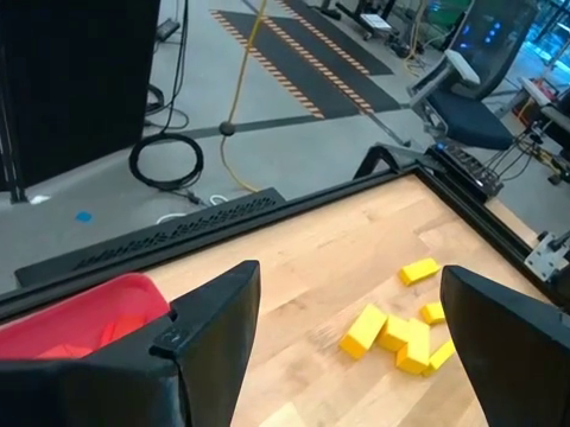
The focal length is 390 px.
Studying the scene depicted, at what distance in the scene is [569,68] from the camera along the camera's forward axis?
355.5cm

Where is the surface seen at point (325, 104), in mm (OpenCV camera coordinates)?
(291, -760, 2687)

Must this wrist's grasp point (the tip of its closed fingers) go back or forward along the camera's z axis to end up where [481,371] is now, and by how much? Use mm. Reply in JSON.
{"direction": "back", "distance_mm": 26}

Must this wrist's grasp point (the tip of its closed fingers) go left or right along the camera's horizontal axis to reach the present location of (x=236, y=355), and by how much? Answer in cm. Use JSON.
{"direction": "left", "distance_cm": 3.0}

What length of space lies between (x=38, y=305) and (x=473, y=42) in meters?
2.246

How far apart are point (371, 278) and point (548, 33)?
4.408 meters

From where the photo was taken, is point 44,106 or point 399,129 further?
point 399,129

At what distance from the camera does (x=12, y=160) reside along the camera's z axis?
1.337 meters

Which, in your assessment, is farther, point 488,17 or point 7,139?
point 488,17

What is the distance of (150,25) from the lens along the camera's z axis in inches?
55.06

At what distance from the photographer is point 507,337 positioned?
0.239 feet

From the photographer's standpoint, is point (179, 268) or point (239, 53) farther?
point (239, 53)

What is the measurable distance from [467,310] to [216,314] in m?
0.058

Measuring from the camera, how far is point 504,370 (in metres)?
0.074

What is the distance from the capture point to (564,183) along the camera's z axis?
323.6 centimetres

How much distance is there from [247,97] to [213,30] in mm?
842

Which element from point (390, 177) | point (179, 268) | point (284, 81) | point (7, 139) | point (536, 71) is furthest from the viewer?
point (536, 71)

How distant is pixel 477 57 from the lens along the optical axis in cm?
201.7

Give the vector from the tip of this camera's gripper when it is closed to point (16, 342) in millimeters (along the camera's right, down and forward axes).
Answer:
(-231, 81, 211)

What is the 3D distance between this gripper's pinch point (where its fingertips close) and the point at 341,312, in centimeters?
41.3

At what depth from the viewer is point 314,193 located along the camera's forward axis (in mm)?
624

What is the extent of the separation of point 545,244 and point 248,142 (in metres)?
1.590

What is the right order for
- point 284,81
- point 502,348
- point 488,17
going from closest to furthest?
point 502,348 → point 488,17 → point 284,81

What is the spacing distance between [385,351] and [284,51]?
2.964m

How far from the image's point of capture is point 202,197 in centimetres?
170.5

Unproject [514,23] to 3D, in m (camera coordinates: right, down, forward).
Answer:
(1.216, -1.011, 1.930)

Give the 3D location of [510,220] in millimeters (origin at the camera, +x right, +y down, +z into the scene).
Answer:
(501, 14, 813)
